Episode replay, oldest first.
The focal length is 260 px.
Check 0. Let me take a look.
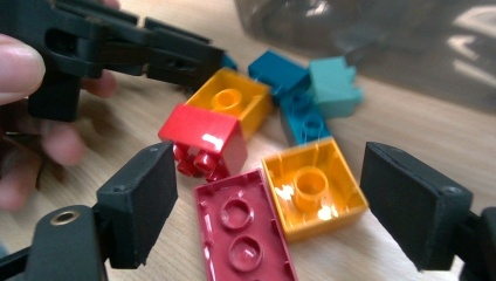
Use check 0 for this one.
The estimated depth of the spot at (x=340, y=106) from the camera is 0.132 m.
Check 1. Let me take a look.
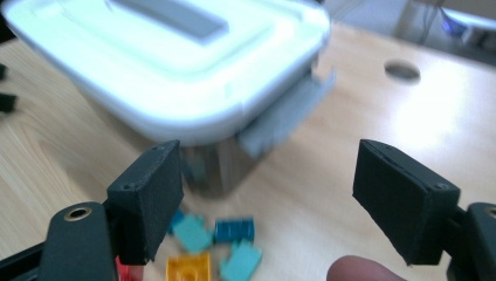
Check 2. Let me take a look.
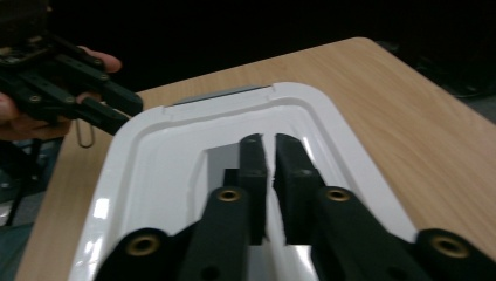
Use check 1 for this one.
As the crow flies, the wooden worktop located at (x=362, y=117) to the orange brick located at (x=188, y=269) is 0.254 m.
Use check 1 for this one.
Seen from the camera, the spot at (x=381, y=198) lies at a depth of 0.082 m.
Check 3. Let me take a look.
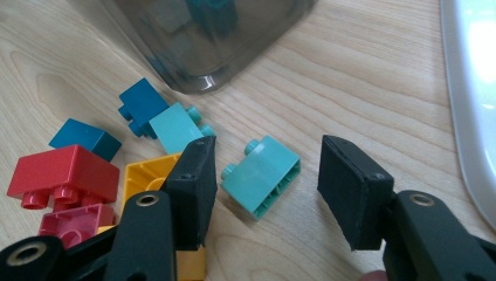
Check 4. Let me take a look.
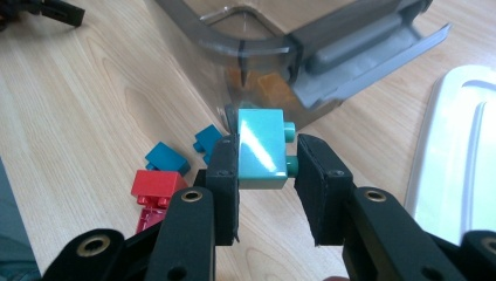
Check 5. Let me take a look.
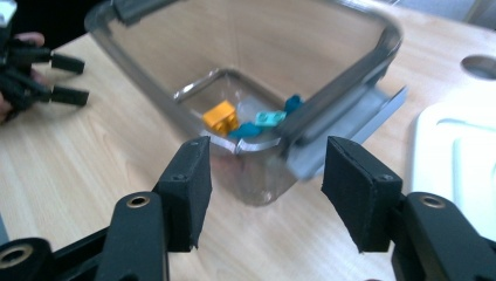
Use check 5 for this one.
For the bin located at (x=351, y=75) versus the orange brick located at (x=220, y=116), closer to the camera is the bin.
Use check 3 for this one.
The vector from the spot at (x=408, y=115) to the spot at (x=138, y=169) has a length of 0.125 m.
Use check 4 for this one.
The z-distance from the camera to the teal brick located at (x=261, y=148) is 0.094 m.
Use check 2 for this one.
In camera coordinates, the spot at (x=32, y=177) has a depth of 1.162 m.
